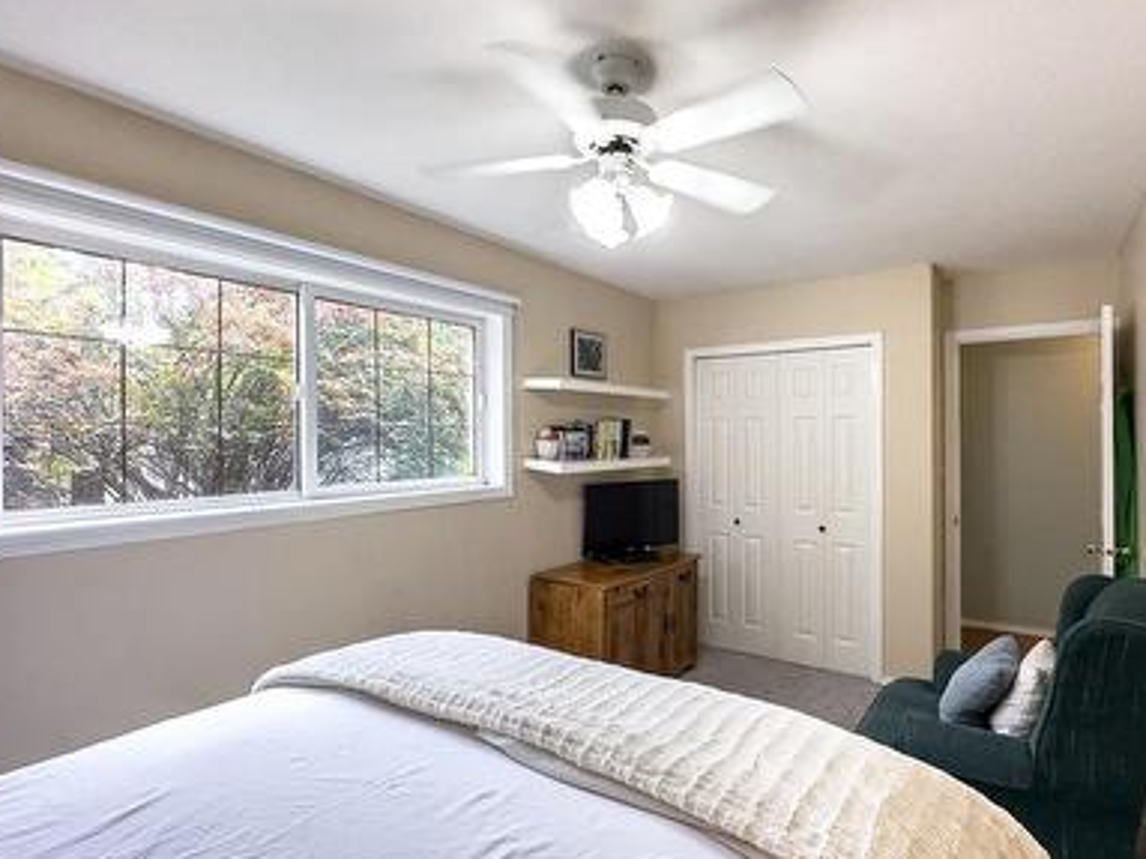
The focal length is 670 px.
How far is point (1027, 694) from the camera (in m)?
1.935
